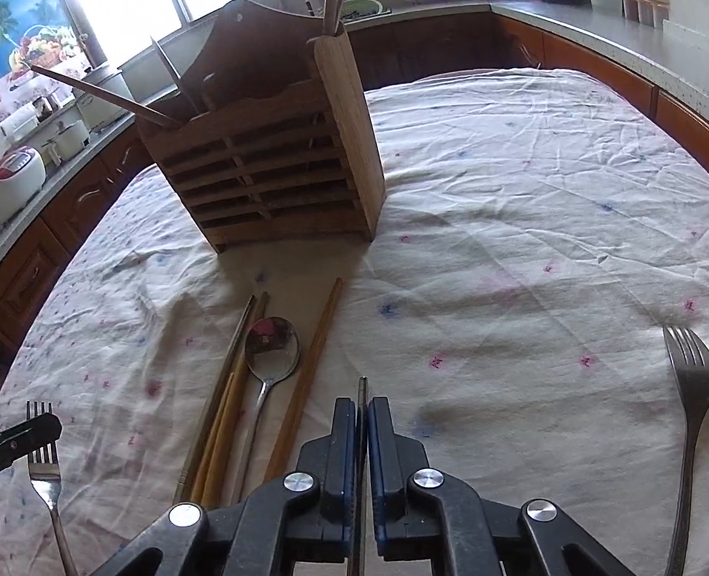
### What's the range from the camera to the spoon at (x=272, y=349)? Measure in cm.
Depth: 18.9 cm.

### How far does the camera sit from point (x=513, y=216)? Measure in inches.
Estimated at 9.1 in.

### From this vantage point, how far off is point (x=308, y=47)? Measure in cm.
The camera is 16.6 cm from point (x=308, y=47).

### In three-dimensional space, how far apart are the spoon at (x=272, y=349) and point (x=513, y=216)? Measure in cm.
Approximately 17.5 cm.

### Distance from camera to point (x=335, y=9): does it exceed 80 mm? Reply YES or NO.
YES

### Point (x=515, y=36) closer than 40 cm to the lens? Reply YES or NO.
NO

